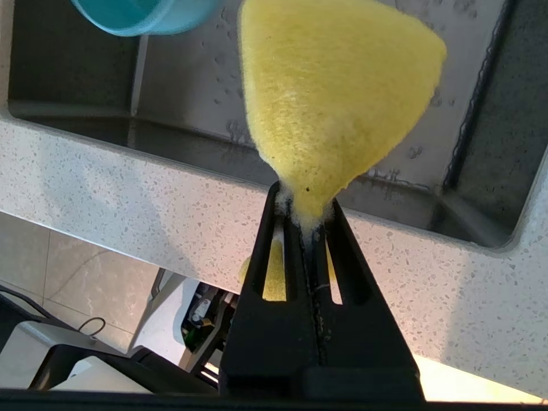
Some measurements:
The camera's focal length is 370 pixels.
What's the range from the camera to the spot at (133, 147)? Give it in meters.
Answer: 0.362 m
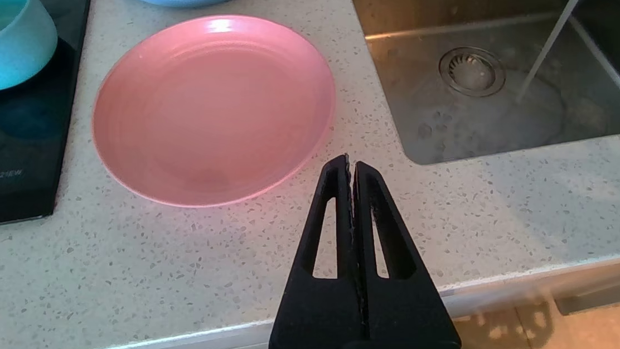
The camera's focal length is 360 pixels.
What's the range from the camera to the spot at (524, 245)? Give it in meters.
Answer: 0.275 m
